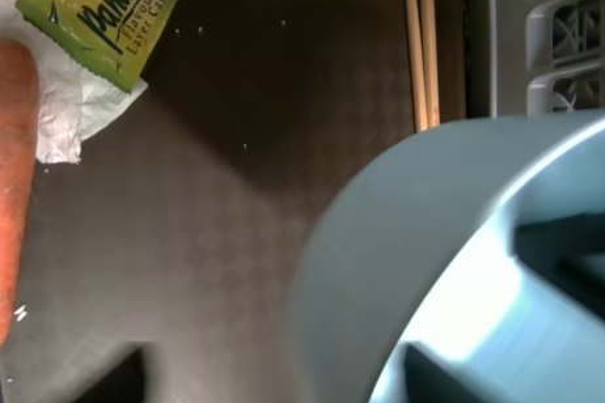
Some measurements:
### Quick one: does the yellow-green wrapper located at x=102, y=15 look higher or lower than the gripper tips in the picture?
The yellow-green wrapper located at x=102, y=15 is higher in the picture.

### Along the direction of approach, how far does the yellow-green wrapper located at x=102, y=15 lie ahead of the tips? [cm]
Looks like 14.1 centimetres.

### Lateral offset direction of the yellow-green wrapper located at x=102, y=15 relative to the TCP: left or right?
Left, judging by the image.

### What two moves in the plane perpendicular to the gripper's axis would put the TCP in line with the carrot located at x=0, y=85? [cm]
Go 11.0 centimetres left and 4.3 centimetres up.

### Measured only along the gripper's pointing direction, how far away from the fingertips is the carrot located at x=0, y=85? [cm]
10.3 centimetres more.

